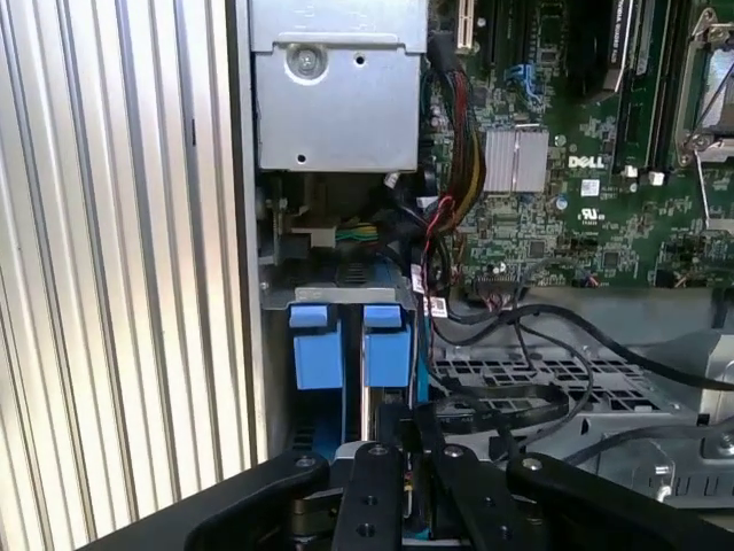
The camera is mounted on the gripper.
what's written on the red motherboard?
the motherboard is actually green, and it says dell.
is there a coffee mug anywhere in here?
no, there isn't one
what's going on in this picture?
a black gripper is reaching into an open desktop computer, with blue drive caddies, cables and a motherboard in view.
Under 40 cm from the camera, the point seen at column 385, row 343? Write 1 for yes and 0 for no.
1
